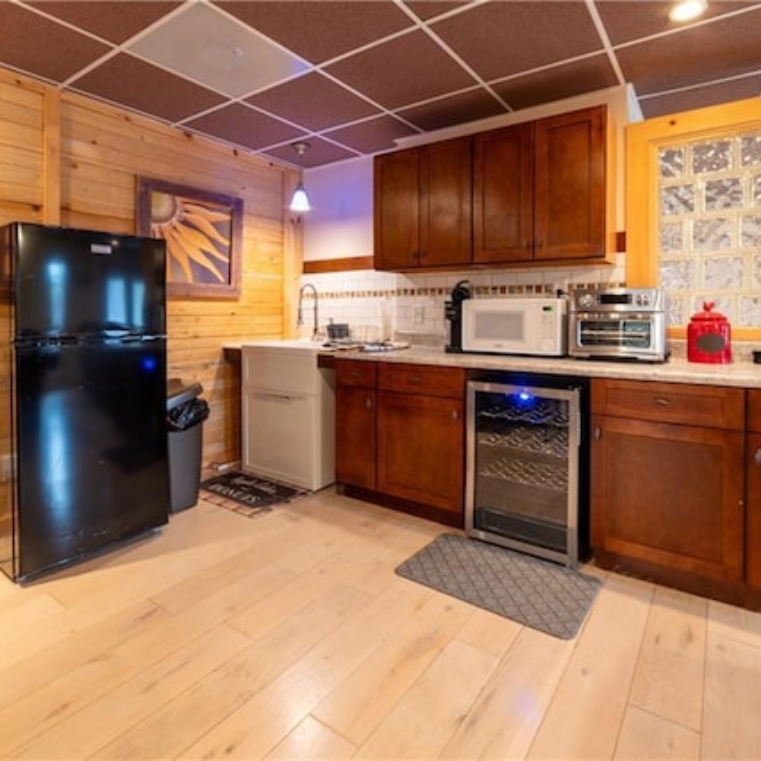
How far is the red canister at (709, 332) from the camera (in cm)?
247.3
